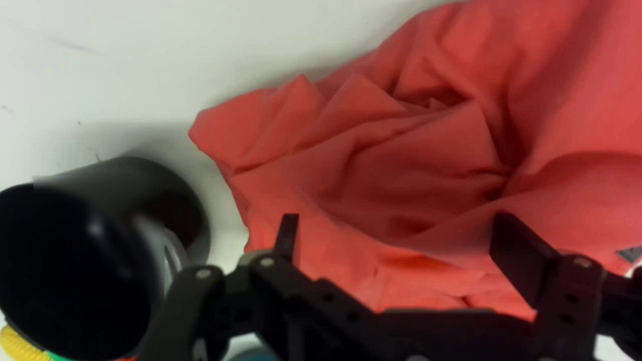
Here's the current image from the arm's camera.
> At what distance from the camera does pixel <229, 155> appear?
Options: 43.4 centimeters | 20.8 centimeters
20.8 centimeters
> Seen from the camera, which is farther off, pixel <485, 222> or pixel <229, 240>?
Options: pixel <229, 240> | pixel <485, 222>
pixel <229, 240>
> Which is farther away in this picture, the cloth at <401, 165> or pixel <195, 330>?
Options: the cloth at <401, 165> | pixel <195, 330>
the cloth at <401, 165>
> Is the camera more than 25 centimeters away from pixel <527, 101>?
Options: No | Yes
No
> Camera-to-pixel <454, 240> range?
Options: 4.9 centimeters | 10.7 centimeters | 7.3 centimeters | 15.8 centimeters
15.8 centimeters
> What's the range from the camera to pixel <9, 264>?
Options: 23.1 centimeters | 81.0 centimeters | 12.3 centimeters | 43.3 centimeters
23.1 centimeters
